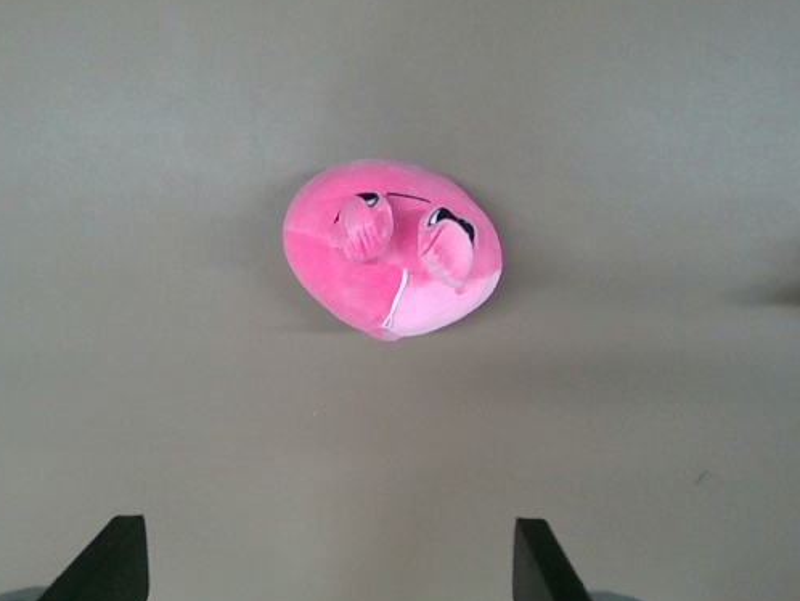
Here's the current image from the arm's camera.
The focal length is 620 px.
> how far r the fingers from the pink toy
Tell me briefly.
0.328 meters away.
